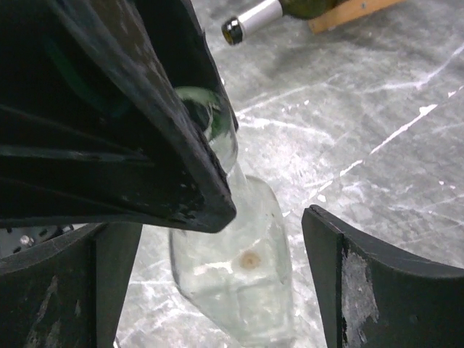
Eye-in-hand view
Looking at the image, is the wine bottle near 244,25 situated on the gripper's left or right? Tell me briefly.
Pretty sure it's right.
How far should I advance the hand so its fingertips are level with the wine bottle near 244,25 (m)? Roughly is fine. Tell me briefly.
About 0.27 meters, forward only.
